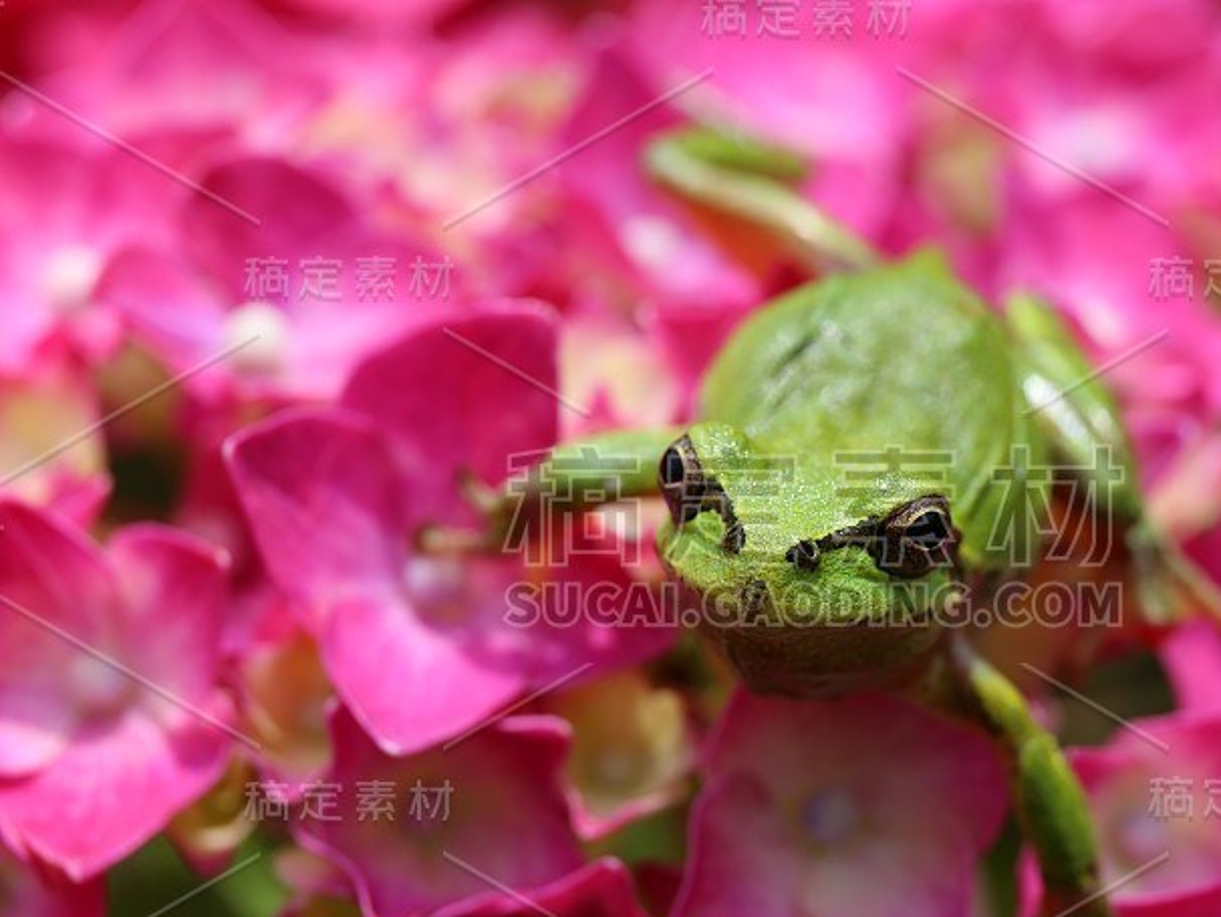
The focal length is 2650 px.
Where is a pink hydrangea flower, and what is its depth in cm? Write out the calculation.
Position in the image: (377, 520)
Edge pixels: (405, 339), (438, 742)
Size in the image = √((438 - 405)² + (742 - 339)²) = 404 px
Actual size ≈ 2.1 cm
Depth = focal length × actual size / size in the image = 2650 × 2.1 / 404 = 13.8 cm
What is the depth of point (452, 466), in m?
0.143
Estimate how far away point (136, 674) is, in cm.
13.8
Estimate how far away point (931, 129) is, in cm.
18.6
